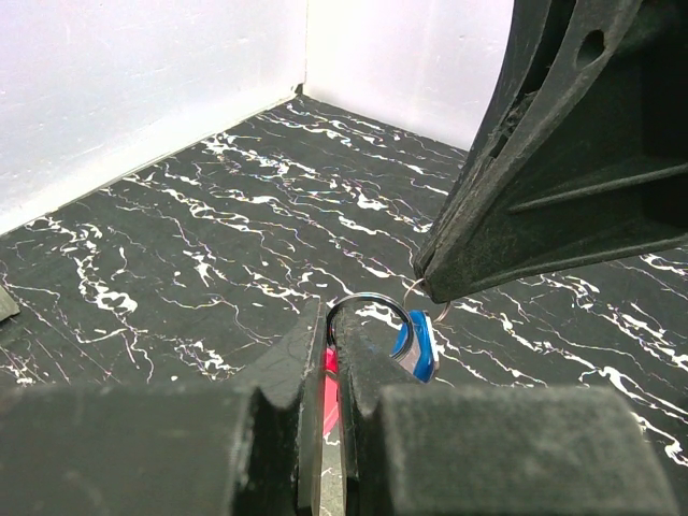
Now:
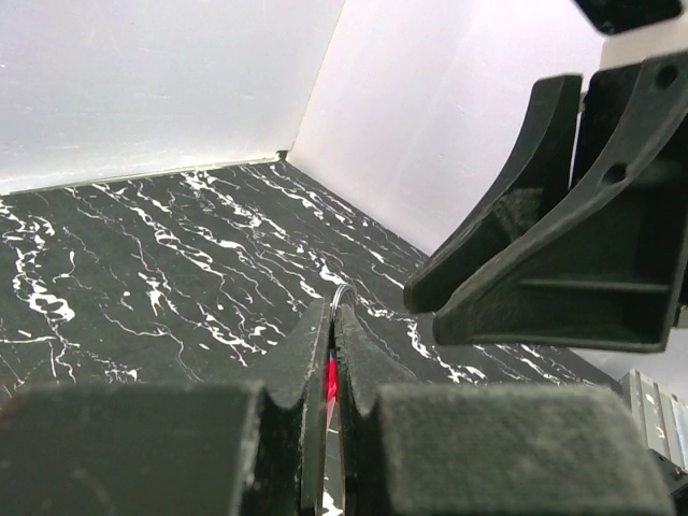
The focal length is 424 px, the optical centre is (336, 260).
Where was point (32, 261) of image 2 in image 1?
[90, 266]
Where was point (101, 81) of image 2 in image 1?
[94, 75]
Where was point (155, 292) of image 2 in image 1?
[202, 265]
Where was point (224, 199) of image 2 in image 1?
[247, 155]
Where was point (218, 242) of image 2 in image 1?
[251, 200]
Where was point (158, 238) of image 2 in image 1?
[194, 212]
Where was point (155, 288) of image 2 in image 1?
[201, 261]
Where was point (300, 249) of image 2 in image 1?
[333, 184]
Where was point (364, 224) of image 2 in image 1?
[396, 138]
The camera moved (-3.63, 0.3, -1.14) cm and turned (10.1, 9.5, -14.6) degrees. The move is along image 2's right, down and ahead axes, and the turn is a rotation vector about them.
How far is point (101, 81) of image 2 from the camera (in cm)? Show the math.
Same point in image 1: (94, 75)
Lens distortion: small
Without the rotation = (94, 75) rotated by (-10.1, -9.5, 14.6) degrees = (64, 80)
Shift in x = 64 - 101 = -37 px
Pixels from centre = 64 - 336 = -272 px
Depth = (focal length × move right - pixels from centre × move ahead) / shift = (424 × (-3.63) - (-272) × (-1.14)) / (-37) = (-1539.12 - 310.08) / (-37) = -1849.2 / (-37) = 50.0 cm
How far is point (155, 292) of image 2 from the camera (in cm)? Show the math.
Same point in image 1: (202, 265)
Lens distortion: small
Without the rotation = (202, 265) rotated by (-10.1, -9.5, 14.6) degrees = (112, 296)
Shift in x = 112 - 155 = -43 px
Pixels from centre = 112 - 336 = -224 px
Depth = (focal length × move right - pixels from centre × move ahead) / shift = (424 × (-3.63) - (-224) × (-1.14)) / (-43) = (-1539.12 - 255.36) / (-43) = -1794.48 / (-43) = 41.7 cm
